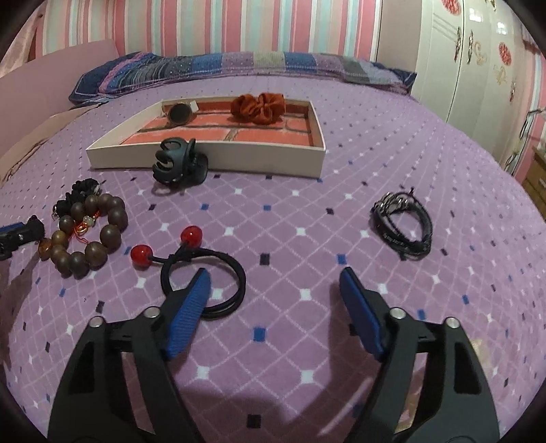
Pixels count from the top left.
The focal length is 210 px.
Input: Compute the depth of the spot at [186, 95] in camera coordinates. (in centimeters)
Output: 53.6 cm
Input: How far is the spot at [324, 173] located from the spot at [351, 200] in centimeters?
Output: 5.2 cm
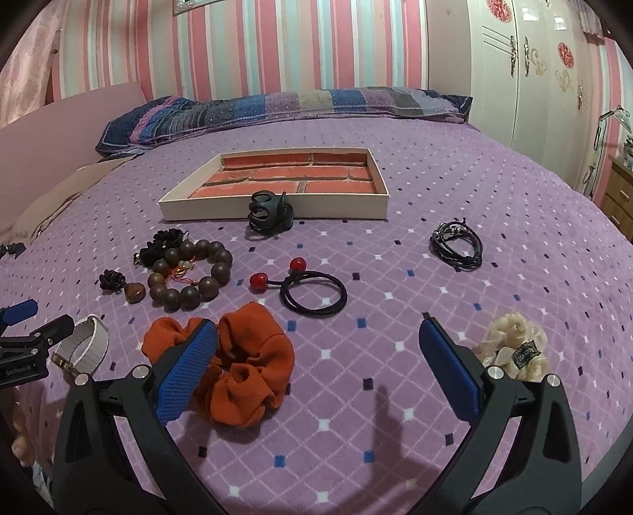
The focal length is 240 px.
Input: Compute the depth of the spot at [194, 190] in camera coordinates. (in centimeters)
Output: 41.2 cm
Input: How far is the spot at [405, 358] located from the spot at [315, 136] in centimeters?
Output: 70.6 cm
